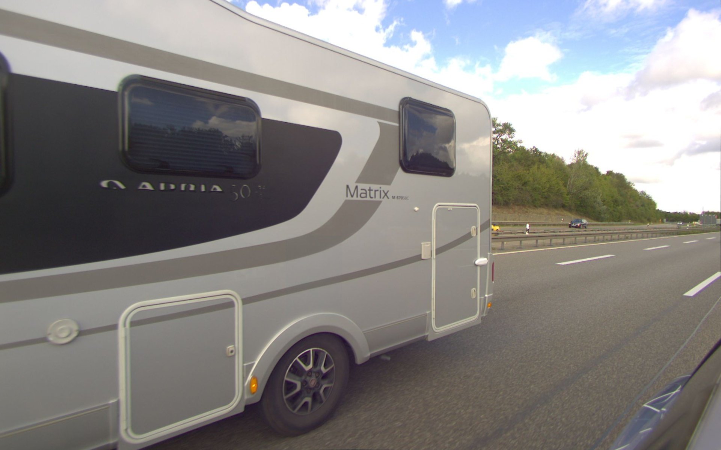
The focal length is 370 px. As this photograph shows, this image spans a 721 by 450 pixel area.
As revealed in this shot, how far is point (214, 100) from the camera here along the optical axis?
82.3 inches

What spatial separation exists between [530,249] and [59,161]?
19.2 meters

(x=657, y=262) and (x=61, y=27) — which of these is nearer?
(x=61, y=27)

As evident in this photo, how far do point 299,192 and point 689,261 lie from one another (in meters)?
17.2

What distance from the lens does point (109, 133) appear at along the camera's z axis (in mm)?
1830

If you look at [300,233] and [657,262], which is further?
[657,262]

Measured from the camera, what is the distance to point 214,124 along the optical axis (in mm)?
2092

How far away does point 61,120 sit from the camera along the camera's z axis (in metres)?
1.77

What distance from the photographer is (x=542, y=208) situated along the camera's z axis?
6520 centimetres

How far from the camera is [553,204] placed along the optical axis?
6974cm

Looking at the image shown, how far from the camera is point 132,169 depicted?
1887mm

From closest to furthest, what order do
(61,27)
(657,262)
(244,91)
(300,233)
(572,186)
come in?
(61,27)
(244,91)
(300,233)
(657,262)
(572,186)

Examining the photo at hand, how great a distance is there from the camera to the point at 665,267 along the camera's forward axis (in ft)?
38.7

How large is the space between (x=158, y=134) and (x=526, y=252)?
57.2 feet

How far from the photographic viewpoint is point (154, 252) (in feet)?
6.22

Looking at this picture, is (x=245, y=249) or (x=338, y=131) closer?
(x=245, y=249)

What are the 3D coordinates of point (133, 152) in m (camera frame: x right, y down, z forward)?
(-1.16, -0.34, 1.94)

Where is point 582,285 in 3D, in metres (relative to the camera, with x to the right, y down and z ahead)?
(5.15, 1.41, 8.47)

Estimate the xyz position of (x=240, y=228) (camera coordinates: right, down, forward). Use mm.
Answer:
(-656, 46, 2116)

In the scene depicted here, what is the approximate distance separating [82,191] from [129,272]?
16.9 inches

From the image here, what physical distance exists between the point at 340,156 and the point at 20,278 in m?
1.86

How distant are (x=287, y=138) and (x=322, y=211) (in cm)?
54

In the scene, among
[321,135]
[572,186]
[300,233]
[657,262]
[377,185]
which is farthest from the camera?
[572,186]
